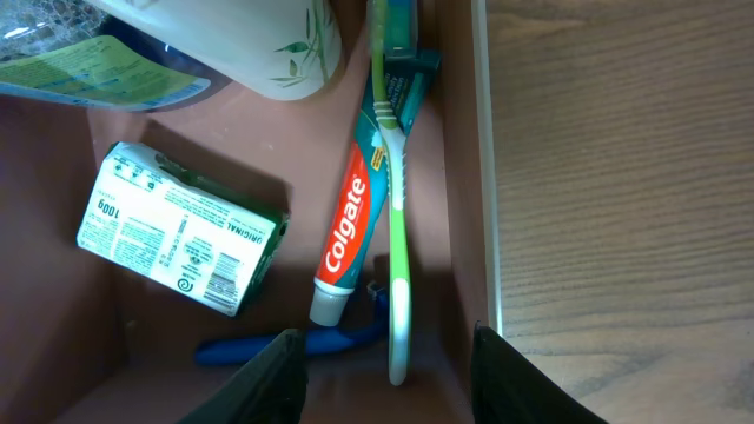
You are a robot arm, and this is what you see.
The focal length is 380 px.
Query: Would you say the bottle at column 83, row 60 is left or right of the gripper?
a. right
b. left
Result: b
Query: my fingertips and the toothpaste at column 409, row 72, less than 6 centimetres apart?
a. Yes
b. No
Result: b
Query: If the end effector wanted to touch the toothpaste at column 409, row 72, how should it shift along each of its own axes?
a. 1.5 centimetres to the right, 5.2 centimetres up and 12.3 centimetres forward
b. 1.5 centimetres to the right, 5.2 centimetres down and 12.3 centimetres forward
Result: a
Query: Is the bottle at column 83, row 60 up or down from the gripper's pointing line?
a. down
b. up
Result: b
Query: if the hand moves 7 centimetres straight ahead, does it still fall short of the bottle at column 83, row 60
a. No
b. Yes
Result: a
